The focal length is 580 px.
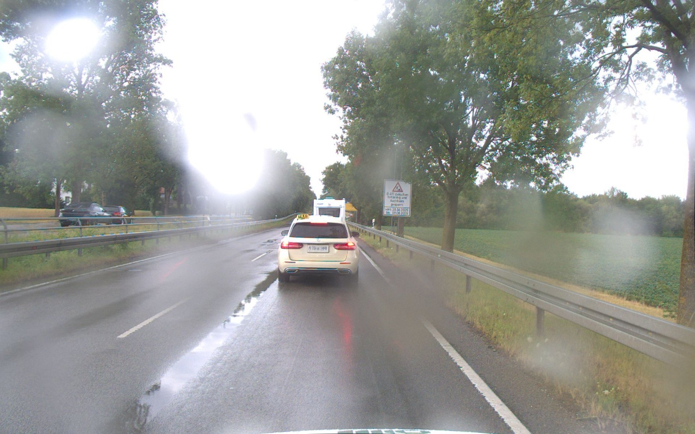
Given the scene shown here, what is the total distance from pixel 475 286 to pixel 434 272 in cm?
321

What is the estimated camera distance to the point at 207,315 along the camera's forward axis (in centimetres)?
887

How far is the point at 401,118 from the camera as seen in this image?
24356 mm

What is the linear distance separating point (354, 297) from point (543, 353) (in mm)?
6404

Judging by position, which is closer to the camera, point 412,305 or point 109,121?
point 412,305

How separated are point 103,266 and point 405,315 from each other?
11.1m

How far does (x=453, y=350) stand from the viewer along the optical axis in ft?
22.3

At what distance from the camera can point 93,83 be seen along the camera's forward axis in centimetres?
5534

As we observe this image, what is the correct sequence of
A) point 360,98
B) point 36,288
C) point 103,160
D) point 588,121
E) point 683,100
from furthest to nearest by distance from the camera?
point 103,160, point 360,98, point 588,121, point 36,288, point 683,100

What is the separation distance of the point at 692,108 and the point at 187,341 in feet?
27.6

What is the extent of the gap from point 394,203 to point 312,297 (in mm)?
31431

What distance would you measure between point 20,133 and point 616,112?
46.7 metres

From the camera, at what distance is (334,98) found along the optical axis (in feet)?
92.1

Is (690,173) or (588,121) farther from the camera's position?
(588,121)

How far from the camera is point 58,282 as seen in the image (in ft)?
47.9

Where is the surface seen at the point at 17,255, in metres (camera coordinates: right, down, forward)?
(-7.67, 0.91, 13.36)

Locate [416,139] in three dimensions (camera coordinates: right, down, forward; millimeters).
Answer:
(2658, -2933, 24424)

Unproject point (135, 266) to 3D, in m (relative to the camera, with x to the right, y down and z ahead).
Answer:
(-6.31, 1.45, 16.99)

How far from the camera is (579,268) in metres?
33.0

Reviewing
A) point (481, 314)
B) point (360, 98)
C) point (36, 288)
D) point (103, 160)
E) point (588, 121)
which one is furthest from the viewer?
point (103, 160)

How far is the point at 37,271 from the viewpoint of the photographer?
13665 mm

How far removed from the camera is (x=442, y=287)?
1171 centimetres

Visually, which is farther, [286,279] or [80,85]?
[80,85]
